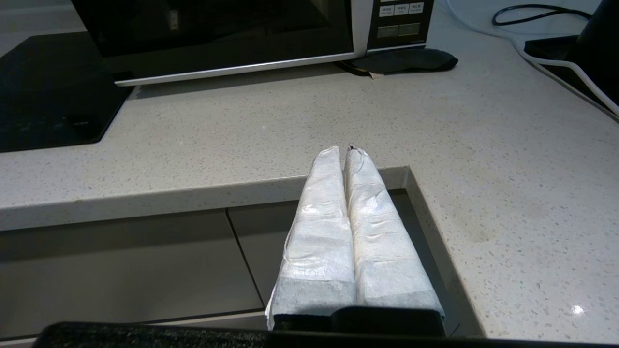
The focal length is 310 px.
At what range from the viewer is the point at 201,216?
1.211 ft

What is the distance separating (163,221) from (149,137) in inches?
4.78

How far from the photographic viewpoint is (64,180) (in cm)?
36.4

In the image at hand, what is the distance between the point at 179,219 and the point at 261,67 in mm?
253

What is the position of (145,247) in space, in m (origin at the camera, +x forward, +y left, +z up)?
(0.394, 0.206, -0.094)

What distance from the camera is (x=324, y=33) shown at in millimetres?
456

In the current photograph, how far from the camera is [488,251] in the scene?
0.266 m

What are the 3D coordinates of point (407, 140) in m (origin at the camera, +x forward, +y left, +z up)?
(0.380, -0.121, 0.041)

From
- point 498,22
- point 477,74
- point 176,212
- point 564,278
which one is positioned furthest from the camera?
point 498,22

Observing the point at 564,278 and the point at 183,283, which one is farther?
the point at 183,283

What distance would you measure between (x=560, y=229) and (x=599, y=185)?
8.7cm

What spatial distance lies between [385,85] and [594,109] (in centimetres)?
27.3

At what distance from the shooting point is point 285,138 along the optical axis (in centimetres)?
39.6

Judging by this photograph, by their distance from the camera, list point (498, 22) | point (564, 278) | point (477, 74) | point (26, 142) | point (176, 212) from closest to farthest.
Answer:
point (564, 278)
point (176, 212)
point (26, 142)
point (477, 74)
point (498, 22)

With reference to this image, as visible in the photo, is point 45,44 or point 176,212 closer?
point 176,212

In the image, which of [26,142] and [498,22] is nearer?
[26,142]

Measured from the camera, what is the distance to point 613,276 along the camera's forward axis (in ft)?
0.803

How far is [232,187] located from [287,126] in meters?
0.120

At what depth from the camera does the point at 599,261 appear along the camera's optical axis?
0.833 ft

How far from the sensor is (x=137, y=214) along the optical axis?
13.55 inches

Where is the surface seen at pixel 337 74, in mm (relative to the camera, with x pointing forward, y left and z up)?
(515, -48, 164)

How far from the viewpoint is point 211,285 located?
0.484 m

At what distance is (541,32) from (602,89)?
0.224 m
